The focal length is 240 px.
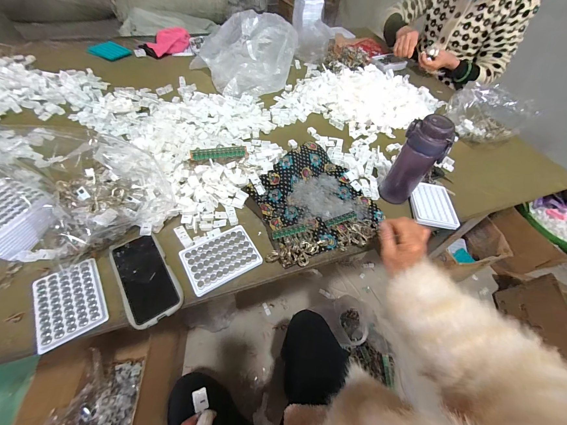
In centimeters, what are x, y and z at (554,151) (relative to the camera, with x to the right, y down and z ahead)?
(149.2, -33.8, 132.9)

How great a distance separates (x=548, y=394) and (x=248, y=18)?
117.3 cm

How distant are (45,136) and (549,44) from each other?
2.310 m

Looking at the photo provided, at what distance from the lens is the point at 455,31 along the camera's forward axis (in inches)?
39.91

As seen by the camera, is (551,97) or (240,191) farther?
(551,97)

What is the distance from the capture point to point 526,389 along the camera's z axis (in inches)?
10.02

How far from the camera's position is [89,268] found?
432 millimetres

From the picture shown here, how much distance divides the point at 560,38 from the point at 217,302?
216.3 centimetres

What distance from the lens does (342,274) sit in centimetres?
121.7

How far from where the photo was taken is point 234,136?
0.682 metres

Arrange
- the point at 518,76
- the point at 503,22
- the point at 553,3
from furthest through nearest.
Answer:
the point at 518,76 > the point at 553,3 > the point at 503,22

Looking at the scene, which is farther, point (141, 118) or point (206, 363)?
point (206, 363)

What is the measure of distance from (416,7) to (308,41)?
1.639ft

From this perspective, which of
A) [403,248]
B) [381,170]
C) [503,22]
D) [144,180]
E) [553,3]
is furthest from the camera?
[553,3]

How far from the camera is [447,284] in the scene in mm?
370

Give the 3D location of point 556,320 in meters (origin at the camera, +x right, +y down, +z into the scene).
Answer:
(0.985, 0.390, 0.873)

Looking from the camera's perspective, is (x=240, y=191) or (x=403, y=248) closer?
(x=403, y=248)

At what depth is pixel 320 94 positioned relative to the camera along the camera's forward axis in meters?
0.813

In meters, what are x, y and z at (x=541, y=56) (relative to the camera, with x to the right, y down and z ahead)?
(1.471, -0.889, 1.378)

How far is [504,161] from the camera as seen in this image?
2.328ft

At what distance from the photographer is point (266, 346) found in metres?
1.011

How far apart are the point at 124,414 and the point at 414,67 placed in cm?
174.8

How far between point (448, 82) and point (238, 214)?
1.208 meters
